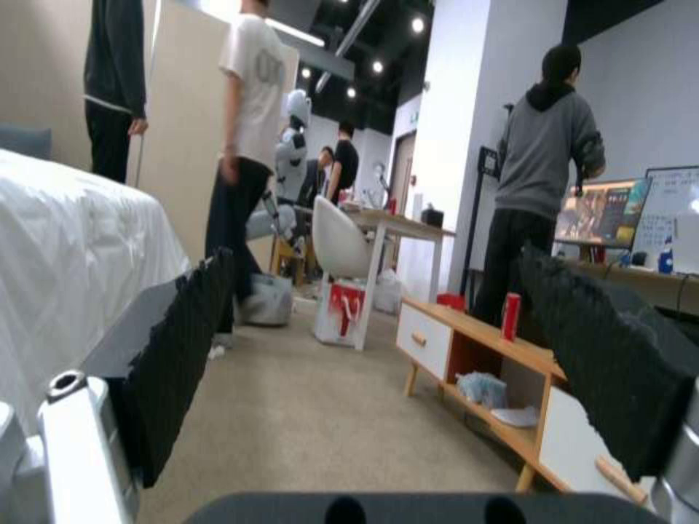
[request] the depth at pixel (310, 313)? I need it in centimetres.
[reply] around 292.6 cm
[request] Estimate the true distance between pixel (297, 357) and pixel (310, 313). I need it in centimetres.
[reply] around 98.9 cm
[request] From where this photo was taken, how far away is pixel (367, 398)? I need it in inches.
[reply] around 65.6 in
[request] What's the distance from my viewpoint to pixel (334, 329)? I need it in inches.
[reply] around 90.1 in
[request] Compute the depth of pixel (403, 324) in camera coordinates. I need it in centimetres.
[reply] around 185.8 cm
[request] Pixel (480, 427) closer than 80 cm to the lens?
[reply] nope
